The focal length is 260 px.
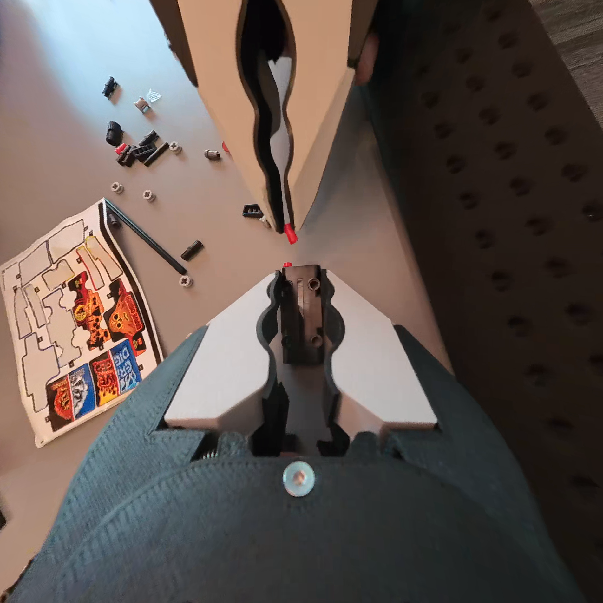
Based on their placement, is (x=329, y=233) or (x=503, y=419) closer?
(x=503, y=419)

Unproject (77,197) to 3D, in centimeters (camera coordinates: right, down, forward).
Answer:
(-17.6, -8.2, 20.1)

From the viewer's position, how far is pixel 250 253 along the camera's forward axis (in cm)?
16.6

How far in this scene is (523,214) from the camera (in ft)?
0.40

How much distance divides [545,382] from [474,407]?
7.3 centimetres

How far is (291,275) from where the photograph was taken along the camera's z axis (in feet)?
0.50

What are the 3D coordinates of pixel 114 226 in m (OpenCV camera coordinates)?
(-0.137, -0.055, 0.187)

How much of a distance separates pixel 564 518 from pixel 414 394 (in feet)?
0.32

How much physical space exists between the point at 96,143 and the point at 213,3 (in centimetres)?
18.5

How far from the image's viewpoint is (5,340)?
18.7 centimetres

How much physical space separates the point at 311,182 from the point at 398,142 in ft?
0.23

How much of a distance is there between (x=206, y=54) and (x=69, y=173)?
190mm

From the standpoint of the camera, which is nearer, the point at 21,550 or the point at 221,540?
the point at 221,540

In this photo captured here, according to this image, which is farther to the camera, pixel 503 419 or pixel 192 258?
pixel 192 258

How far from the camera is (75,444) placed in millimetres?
163

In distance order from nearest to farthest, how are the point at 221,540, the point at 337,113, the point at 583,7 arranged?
the point at 221,540 → the point at 337,113 → the point at 583,7

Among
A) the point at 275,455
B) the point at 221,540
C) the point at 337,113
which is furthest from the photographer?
the point at 275,455

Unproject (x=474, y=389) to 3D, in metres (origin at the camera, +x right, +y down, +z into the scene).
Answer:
(0.081, 0.042, 0.121)

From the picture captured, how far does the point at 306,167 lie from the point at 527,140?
11.6cm

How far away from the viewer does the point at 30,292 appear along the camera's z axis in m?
0.19

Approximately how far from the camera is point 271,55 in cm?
11.8

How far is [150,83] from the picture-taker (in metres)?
0.21

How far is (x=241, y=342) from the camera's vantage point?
86 millimetres
